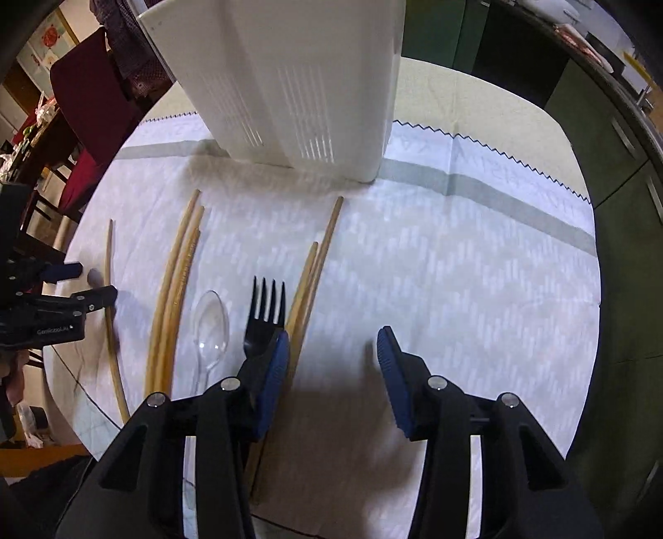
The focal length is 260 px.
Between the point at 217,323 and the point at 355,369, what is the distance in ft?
0.315

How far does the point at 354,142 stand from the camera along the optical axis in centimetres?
13.8

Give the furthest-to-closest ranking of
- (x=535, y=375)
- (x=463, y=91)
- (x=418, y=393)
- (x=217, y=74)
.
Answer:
(x=463, y=91)
(x=535, y=375)
(x=217, y=74)
(x=418, y=393)

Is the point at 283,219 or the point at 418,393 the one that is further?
the point at 283,219

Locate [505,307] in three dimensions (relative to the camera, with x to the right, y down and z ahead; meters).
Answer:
(0.120, 0.023, 0.144)

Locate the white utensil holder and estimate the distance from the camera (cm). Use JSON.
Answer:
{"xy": [307, 83], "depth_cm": 10.1}

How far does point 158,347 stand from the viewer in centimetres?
15.8

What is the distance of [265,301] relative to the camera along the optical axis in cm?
16.1

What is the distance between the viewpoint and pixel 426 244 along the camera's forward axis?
6.36 inches

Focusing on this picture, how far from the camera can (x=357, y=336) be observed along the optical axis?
0.150 metres

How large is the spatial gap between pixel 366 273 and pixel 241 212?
0.341 ft

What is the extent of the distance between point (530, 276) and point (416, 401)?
0.148 m

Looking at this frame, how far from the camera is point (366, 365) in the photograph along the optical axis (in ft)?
0.474

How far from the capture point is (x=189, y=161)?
0.209 m

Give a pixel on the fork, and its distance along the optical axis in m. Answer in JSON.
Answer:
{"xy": [260, 333], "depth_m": 0.155}

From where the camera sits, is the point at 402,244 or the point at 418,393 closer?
the point at 418,393

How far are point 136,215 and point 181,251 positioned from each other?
0.089 meters

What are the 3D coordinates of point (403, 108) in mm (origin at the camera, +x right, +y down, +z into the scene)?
(72, -162, 203)

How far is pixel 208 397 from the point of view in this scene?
0.222 ft
